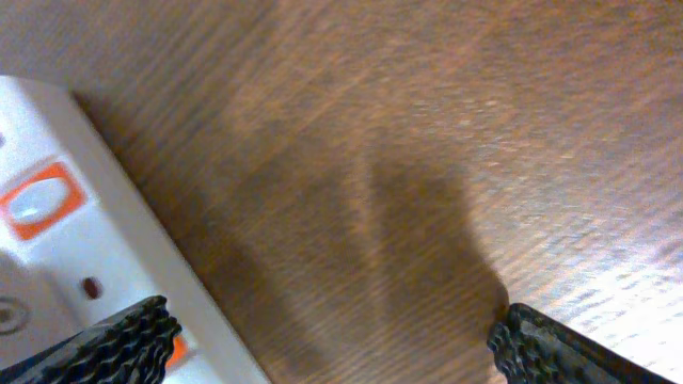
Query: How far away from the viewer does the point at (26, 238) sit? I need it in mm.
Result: I'd say 101 millimeters.
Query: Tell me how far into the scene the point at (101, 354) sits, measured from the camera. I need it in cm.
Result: It's roughly 6.9 centimeters from the lens.
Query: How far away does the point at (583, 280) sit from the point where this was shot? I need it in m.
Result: Its depth is about 0.093 meters.
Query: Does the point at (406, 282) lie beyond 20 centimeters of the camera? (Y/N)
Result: N
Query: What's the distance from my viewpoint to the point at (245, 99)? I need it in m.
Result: Maybe 0.112 meters.
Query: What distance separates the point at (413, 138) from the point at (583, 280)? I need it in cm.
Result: Roughly 6.0 centimeters.
